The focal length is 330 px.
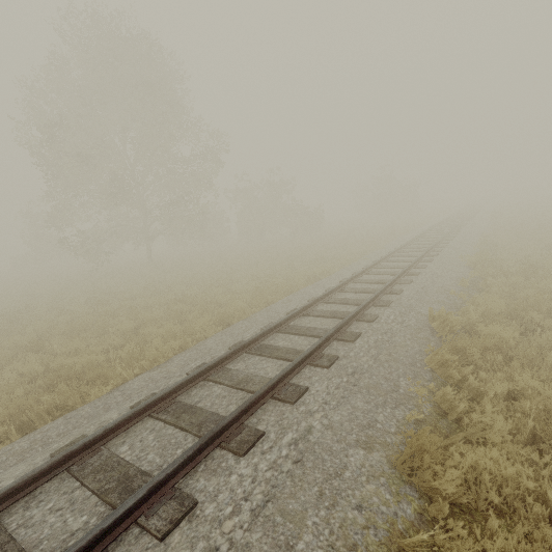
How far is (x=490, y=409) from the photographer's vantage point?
15.8 feet

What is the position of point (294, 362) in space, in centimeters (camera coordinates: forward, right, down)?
(602, 33, 157)

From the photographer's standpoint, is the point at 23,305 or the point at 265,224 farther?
the point at 265,224

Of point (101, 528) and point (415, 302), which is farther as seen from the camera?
point (415, 302)

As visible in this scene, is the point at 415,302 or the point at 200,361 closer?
the point at 200,361

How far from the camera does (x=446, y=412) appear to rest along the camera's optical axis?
527cm

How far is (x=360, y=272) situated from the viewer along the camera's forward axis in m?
12.7

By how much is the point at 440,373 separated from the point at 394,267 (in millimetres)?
7998

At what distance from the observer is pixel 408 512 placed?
12.0ft

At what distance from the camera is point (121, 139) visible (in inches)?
971

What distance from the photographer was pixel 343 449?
4.30 metres

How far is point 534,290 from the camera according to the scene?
9.56 metres

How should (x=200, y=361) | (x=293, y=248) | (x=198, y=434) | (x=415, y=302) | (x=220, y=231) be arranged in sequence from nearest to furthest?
(x=198, y=434)
(x=200, y=361)
(x=415, y=302)
(x=293, y=248)
(x=220, y=231)

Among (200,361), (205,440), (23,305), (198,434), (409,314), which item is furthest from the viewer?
(23,305)

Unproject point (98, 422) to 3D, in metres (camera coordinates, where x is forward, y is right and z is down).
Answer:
(5.33, -2.86, 2.36)

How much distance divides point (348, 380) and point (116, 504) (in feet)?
12.3

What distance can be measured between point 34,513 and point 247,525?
2.44 m

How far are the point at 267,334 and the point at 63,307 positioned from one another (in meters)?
11.6

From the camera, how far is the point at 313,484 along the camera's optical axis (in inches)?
151

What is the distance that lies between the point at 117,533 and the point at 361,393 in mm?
3750

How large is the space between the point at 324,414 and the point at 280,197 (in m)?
31.2
